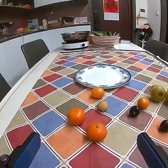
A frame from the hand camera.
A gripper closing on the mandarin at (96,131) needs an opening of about 4.1 cm.
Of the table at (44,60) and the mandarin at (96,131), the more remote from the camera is the table.
